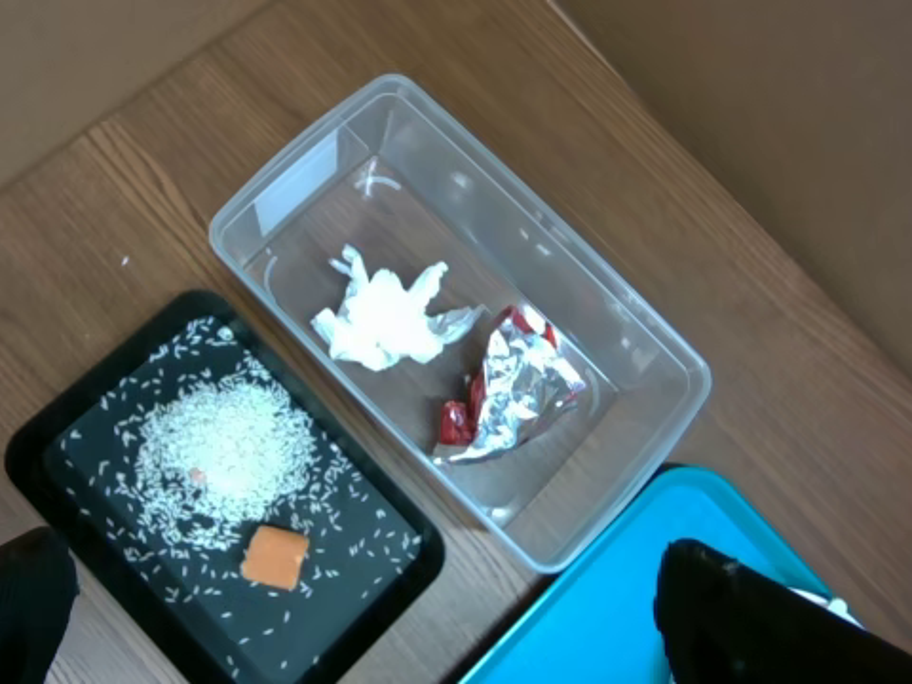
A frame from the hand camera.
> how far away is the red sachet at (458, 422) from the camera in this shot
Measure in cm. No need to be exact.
~44 cm
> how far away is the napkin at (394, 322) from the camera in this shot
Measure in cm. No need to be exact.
~46 cm
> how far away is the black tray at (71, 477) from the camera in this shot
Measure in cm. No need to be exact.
~45 cm
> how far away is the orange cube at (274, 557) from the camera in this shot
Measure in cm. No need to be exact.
~43 cm
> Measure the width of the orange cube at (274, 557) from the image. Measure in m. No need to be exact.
~0.04 m
